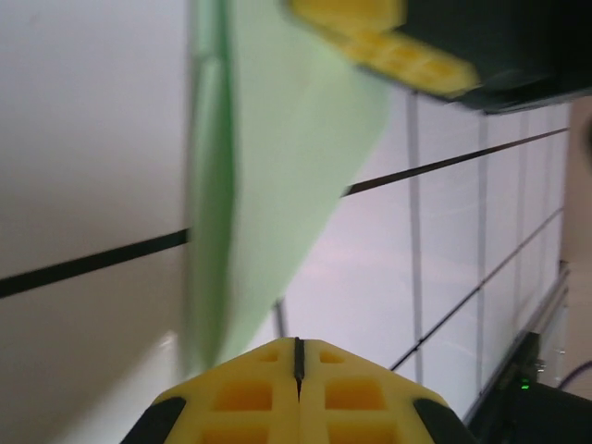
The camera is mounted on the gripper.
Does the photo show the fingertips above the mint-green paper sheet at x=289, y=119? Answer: No.
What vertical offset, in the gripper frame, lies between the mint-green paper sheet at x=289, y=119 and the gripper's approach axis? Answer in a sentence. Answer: The up/down offset of the mint-green paper sheet at x=289, y=119 from the tool axis, in the end effector's frame, is 4.9 cm up.
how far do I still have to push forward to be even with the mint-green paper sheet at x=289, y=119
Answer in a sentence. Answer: Counting only the direction the gripper points, the mint-green paper sheet at x=289, y=119 is ahead of the jaw tips by 5.9 cm.
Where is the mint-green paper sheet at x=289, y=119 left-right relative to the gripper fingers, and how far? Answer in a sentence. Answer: The lateral offset of the mint-green paper sheet at x=289, y=119 from the gripper fingertips is 0.4 cm left.
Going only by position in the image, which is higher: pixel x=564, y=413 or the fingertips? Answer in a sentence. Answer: The fingertips are higher in the image.
